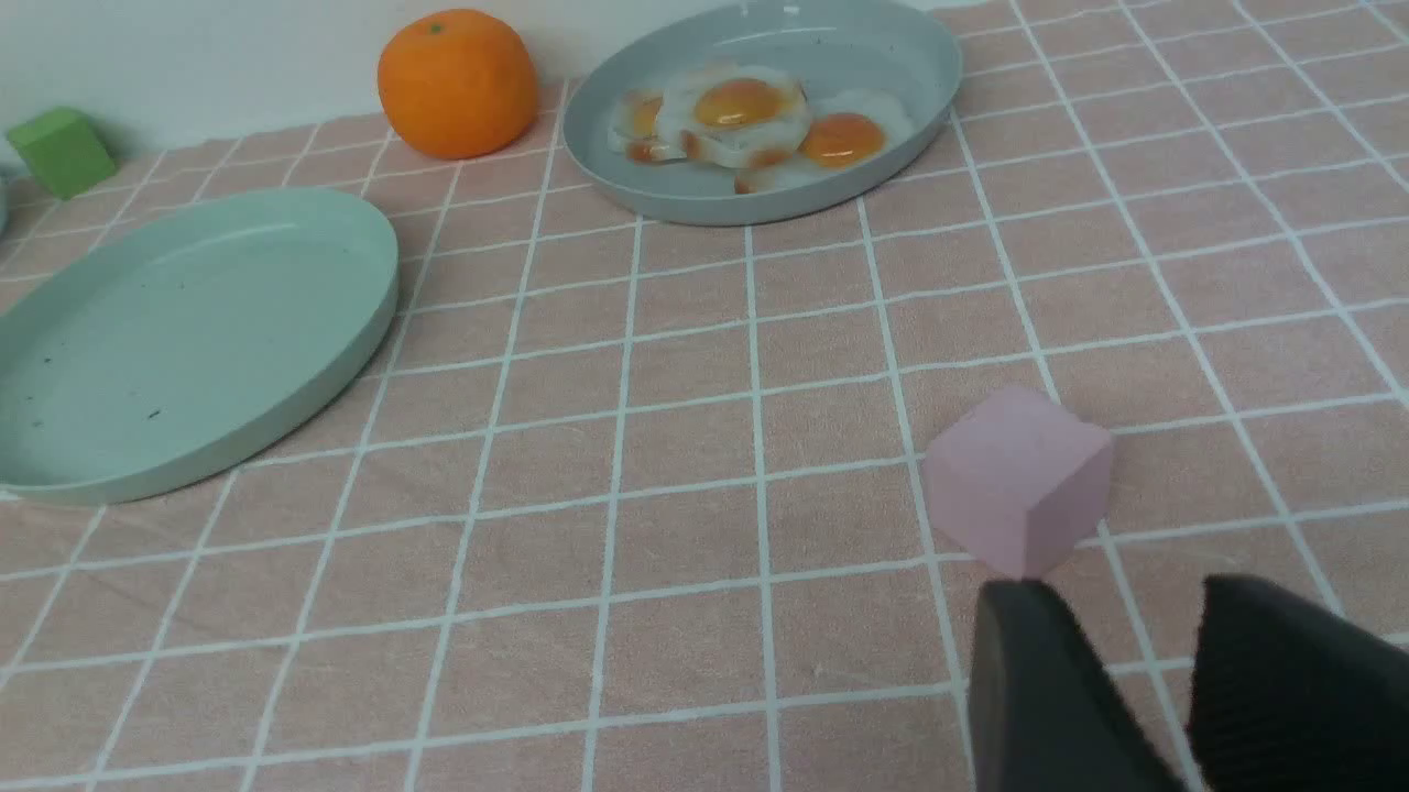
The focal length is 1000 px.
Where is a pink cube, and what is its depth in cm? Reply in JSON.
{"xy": [1019, 460], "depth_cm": 25.8}
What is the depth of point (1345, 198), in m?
0.36
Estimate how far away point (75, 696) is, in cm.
30.3
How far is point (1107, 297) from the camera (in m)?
0.35
